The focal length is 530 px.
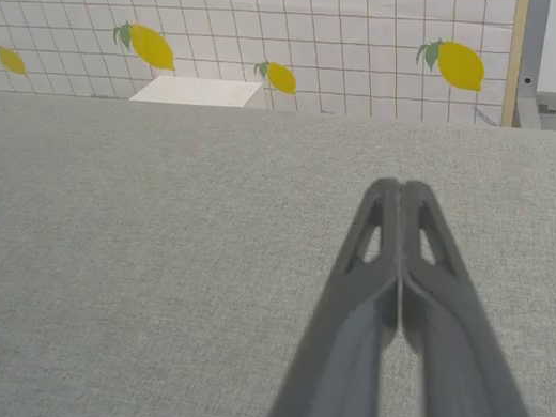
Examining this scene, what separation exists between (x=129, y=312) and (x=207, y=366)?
57 mm

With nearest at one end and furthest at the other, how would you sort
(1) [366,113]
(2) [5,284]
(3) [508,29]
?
(2) [5,284] < (3) [508,29] < (1) [366,113]

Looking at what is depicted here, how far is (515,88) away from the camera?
0.844 metres

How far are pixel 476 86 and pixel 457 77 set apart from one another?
0.037m

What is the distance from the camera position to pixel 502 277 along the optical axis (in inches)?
10.77

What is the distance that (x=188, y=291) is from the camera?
0.301 meters

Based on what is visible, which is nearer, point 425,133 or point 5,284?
point 5,284

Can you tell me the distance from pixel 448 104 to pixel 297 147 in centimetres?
59.3

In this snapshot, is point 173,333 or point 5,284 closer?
point 173,333

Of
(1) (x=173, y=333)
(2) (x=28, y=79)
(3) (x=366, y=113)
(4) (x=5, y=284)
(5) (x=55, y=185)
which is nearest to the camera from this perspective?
(1) (x=173, y=333)

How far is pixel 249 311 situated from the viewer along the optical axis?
0.931 ft

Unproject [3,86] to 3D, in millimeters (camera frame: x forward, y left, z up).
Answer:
(1252, 585, 269)

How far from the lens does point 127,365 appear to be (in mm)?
271

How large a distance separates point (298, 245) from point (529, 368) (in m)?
0.140

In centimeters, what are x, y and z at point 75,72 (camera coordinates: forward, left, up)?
(116.0, 40.8, 28.2)

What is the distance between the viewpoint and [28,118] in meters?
0.503

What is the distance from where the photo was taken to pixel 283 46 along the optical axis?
95.4 centimetres

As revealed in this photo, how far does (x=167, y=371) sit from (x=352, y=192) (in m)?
0.155

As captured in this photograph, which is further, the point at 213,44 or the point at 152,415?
the point at 213,44

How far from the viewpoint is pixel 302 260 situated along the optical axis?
307 mm

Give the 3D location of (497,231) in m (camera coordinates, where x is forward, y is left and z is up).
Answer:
(0.303, -0.131, -0.015)

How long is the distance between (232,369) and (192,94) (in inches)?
32.23

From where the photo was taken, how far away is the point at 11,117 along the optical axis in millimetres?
511
